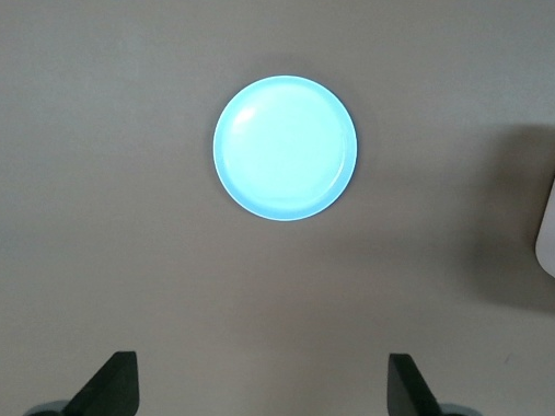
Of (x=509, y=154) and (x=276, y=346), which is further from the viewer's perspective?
(x=276, y=346)

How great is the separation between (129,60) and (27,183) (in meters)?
0.219

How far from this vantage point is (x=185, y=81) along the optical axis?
556mm

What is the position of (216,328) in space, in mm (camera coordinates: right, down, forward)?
(-88, 176, 614)

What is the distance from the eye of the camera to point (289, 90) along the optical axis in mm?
547

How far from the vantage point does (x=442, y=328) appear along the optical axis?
1.989ft

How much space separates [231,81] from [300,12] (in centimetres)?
12.2

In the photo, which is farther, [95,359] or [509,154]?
[95,359]

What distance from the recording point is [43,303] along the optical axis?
24.19 inches

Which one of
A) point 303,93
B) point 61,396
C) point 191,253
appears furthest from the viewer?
point 61,396

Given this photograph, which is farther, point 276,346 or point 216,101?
point 276,346

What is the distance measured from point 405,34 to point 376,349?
0.436m

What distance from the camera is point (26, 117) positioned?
0.569 meters

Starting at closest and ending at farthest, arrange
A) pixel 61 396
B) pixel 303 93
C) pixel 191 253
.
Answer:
pixel 303 93, pixel 191 253, pixel 61 396

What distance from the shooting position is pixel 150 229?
59.1 centimetres

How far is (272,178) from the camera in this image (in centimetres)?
57.1

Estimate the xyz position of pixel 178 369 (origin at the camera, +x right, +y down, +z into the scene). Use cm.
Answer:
(-14.6, 24.0, 62.7)

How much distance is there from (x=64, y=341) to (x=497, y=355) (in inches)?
25.21

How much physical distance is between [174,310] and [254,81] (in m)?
0.338

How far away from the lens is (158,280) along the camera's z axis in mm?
604

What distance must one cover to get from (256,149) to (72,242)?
29.0cm

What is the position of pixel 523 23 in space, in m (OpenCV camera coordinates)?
(0.314, -0.235, 0.532)

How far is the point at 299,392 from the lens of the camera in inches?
24.76
